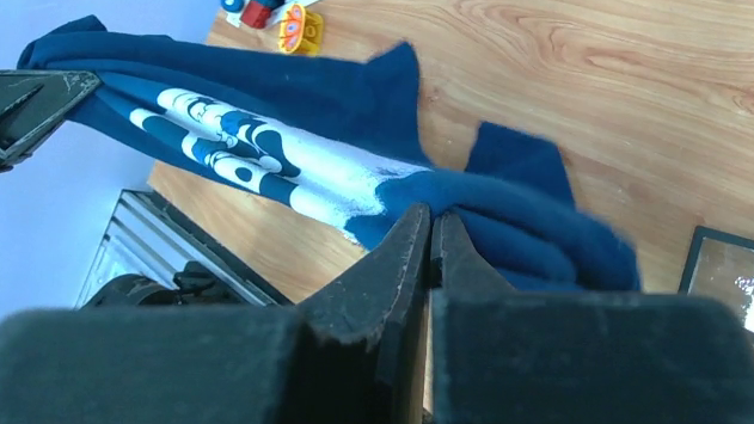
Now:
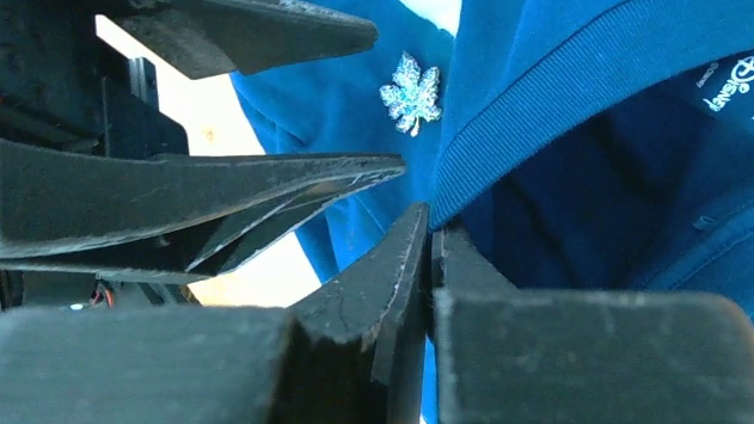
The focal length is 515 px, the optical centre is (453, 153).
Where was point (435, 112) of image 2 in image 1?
hidden
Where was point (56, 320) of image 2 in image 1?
on the gripper
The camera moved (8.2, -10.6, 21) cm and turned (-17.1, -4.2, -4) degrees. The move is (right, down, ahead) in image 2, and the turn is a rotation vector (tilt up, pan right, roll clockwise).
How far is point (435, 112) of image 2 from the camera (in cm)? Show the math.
In image 1: hidden, so can't triangulate
Depth ~ 24.7 cm
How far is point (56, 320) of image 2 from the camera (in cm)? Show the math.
In image 1: it moves with the camera, so can't triangulate
Depth ~ 3.4 cm
